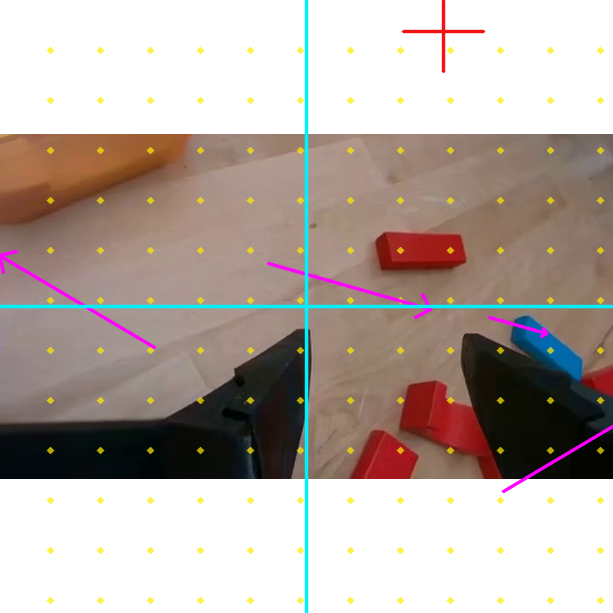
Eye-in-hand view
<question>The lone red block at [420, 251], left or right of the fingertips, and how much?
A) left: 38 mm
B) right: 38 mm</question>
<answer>B)</answer>
